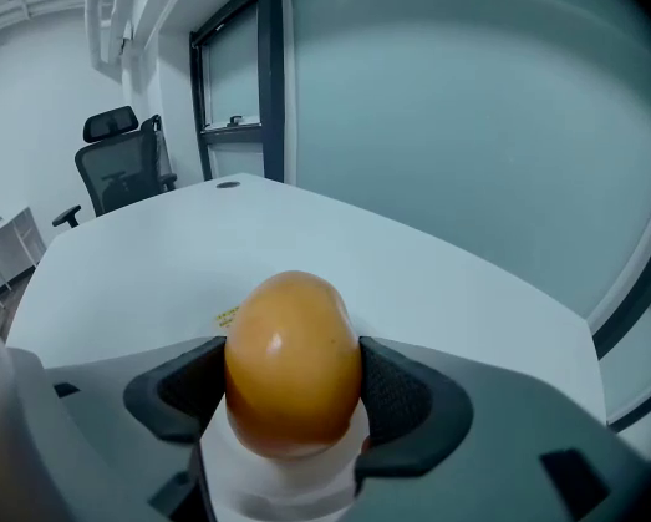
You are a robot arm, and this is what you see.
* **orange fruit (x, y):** [290, 343]
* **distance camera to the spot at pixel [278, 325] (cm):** 6.4
